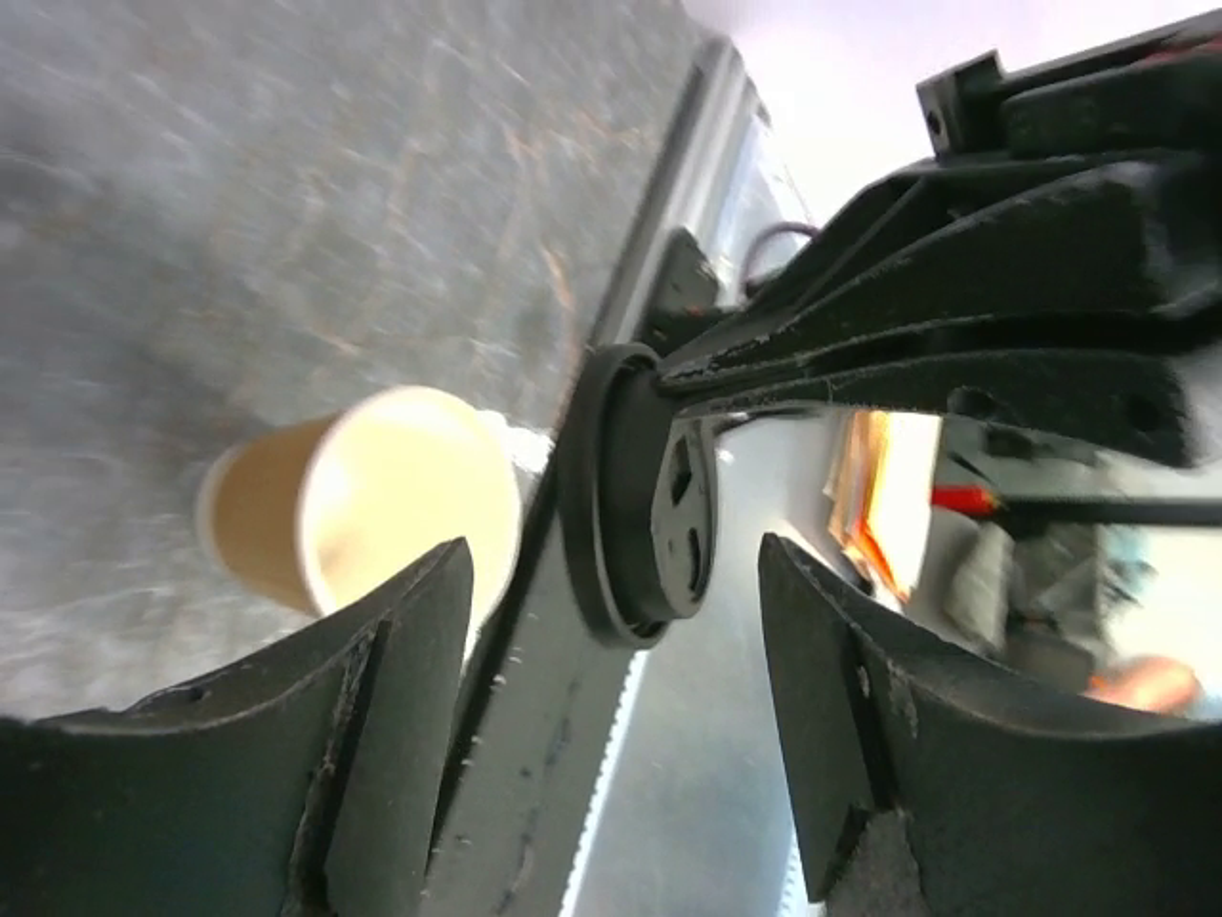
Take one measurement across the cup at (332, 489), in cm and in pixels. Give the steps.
Physical size ≈ 11.8 cm
Opposite edges: (219, 458), (519, 542)
Size in pixels = √((519 − 219)² + (542 − 458)²) = 312 px
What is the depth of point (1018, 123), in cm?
13.6
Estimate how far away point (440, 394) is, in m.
0.250
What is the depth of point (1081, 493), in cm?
409.9
